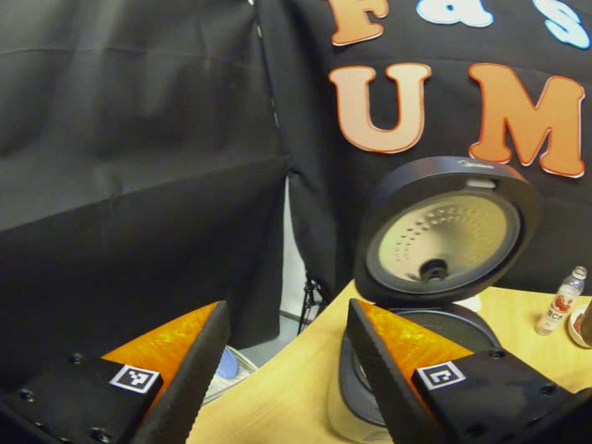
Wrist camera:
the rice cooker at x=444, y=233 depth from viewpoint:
284 mm
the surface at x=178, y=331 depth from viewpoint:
110 mm
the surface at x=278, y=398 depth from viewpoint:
361 mm
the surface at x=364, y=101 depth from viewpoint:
740 mm
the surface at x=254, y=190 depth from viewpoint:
878 mm
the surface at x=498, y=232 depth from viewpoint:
257 mm
